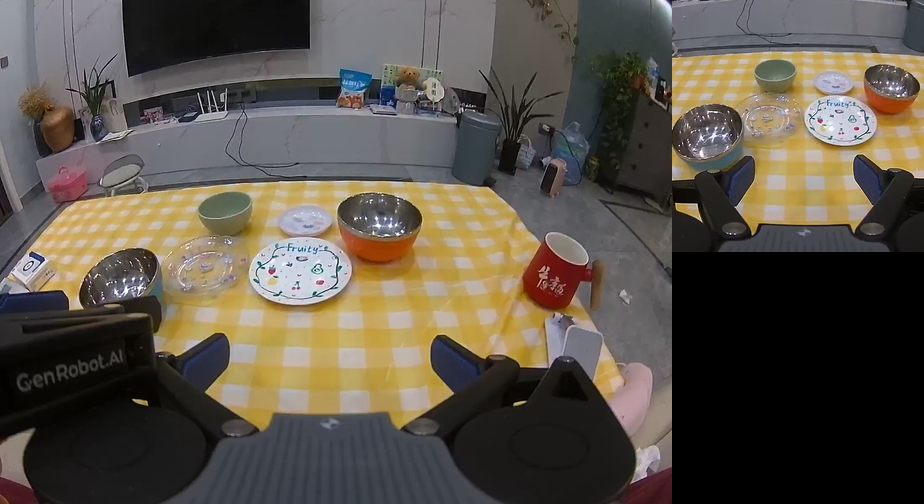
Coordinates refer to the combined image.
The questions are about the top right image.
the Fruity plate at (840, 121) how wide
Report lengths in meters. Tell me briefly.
About 0.147 metres across.
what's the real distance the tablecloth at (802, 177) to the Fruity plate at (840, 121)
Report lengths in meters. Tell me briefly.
Roughly 0.149 metres.
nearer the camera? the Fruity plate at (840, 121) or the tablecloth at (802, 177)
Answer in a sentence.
I'd say the tablecloth.
